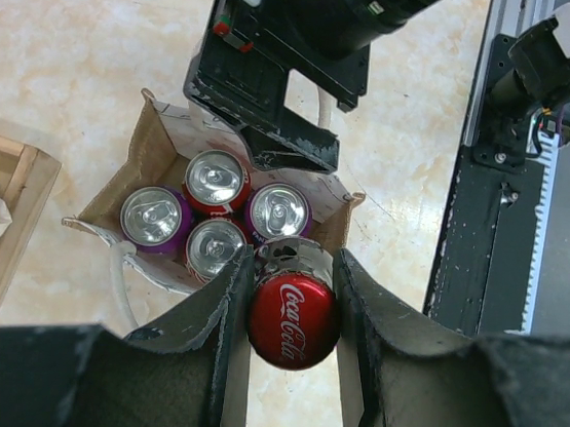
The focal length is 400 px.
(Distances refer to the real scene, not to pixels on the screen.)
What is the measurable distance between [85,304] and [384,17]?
0.427 metres

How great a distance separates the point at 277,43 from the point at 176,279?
26.3 centimetres

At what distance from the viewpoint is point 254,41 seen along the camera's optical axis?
0.194 meters

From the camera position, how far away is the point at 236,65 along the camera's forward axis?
194 millimetres

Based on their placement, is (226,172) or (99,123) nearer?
(226,172)

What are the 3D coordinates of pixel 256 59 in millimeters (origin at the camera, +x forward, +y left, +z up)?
(202, 15, 78)

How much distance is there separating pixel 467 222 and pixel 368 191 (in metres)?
0.133

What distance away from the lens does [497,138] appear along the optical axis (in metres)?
0.515

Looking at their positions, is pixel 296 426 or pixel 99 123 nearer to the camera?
pixel 296 426

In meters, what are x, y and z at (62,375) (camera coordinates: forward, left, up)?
(0.033, 0.018, -0.013)

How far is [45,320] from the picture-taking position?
447 mm

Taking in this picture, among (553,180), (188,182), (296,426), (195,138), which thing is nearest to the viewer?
(296,426)

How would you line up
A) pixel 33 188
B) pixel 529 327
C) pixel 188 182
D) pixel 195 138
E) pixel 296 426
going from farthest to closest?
pixel 529 327 → pixel 33 188 → pixel 195 138 → pixel 188 182 → pixel 296 426

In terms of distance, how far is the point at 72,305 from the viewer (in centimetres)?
45.2

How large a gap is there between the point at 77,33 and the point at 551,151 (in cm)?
64.5

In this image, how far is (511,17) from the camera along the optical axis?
568 millimetres

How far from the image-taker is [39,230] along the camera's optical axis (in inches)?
18.29

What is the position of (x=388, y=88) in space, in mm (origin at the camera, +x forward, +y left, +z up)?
(533, -140, 168)

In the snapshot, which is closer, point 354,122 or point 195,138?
point 195,138

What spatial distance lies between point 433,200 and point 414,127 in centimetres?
10.0

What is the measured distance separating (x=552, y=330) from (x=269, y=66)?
0.487m

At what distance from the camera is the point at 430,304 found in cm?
48.1

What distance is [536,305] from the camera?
48.7 centimetres
